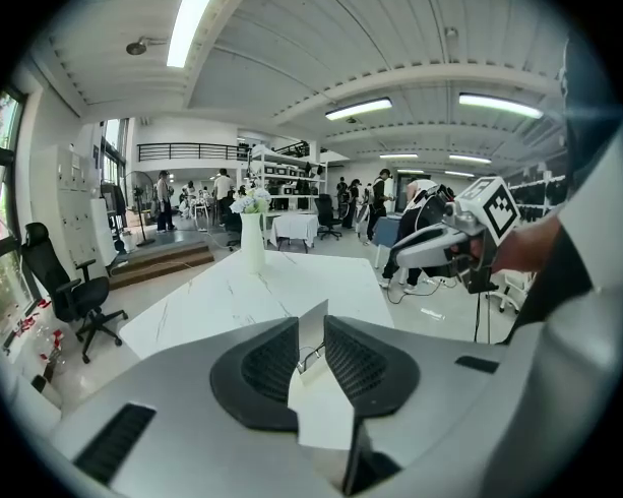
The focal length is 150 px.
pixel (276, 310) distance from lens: 41 cm
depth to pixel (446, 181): 433 cm
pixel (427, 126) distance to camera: 250 cm
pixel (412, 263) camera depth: 19 cm
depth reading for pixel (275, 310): 41 cm
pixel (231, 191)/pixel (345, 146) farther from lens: Pixel (345, 146)
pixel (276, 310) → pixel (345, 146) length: 557 cm
